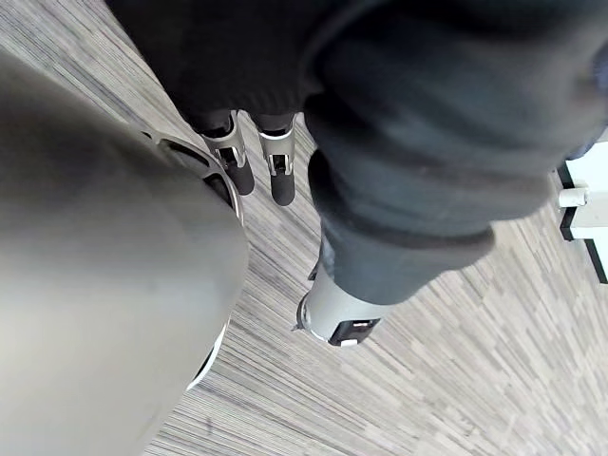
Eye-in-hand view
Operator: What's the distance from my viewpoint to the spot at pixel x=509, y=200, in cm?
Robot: About 6.5 cm
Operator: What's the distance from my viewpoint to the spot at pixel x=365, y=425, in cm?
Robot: About 82.2 cm
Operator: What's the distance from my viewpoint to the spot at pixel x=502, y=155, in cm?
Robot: About 5.5 cm
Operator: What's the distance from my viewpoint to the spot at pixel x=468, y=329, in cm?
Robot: About 105.7 cm
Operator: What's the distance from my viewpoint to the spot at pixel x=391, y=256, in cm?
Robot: About 7.5 cm
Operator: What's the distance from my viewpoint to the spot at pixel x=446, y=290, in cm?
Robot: About 96.3 cm
